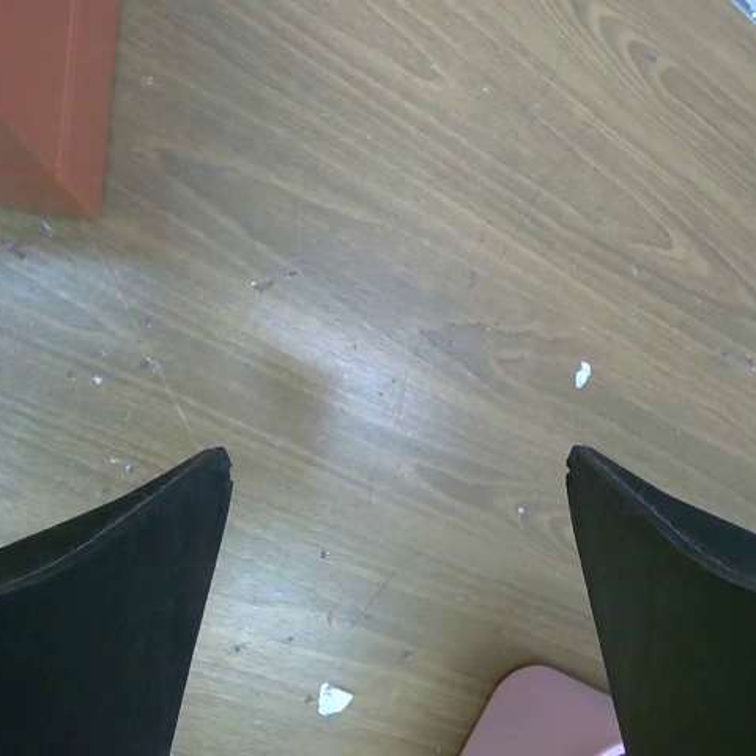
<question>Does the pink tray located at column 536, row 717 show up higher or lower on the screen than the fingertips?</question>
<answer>The pink tray located at column 536, row 717 is lower in the photo.</answer>
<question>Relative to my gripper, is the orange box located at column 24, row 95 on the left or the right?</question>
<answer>Left, judging by the image.</answer>
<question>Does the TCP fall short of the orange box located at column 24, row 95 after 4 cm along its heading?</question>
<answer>Yes</answer>
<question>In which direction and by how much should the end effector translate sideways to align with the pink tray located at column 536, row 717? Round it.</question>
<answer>Estimate: 6 cm to the right.</answer>
